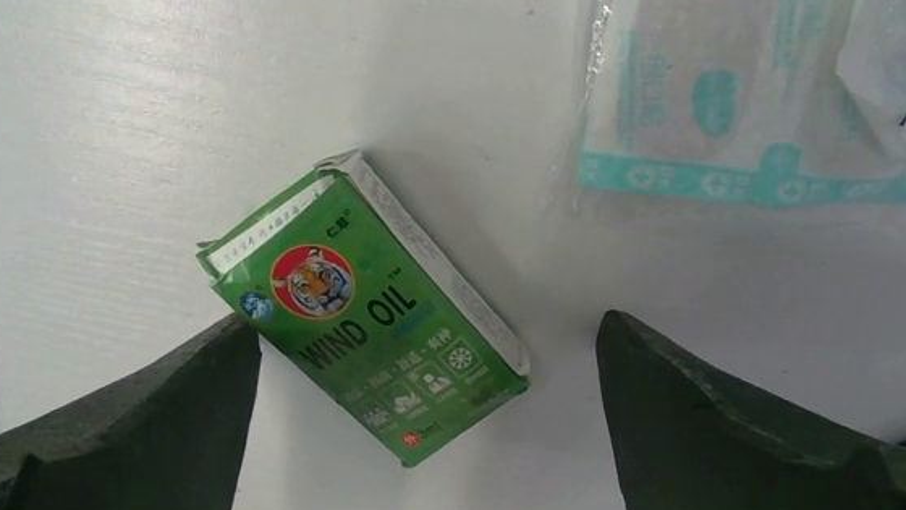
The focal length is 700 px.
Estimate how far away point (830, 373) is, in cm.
15.3
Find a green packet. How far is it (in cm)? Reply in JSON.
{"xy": [325, 266], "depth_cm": 12.4}
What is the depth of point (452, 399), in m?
0.136
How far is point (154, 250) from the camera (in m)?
0.147
